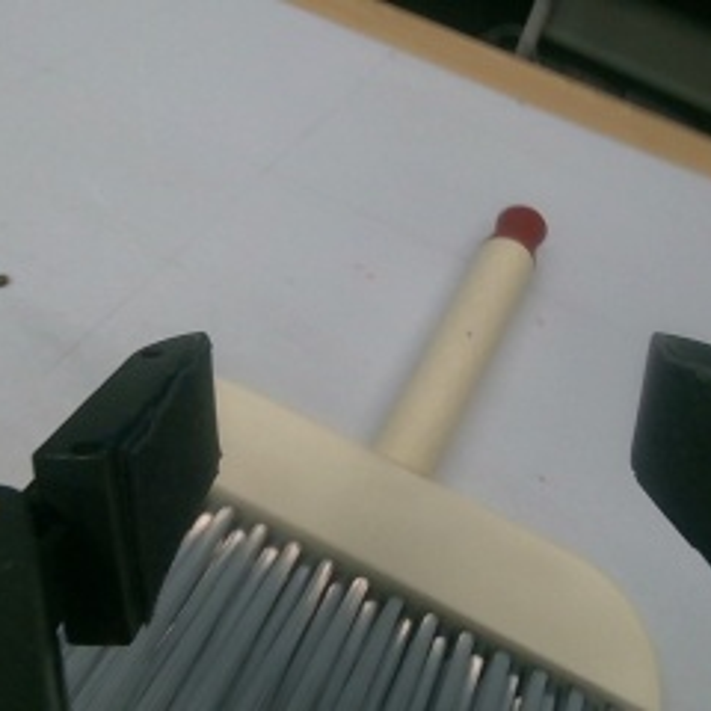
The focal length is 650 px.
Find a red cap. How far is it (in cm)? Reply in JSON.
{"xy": [522, 226], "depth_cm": 26.9}
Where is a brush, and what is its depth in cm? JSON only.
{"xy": [359, 596], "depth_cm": 16.6}
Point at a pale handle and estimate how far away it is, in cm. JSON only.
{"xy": [425, 413], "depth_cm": 21.5}
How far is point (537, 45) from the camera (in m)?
1.585
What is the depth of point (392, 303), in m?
0.246
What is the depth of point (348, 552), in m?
0.168
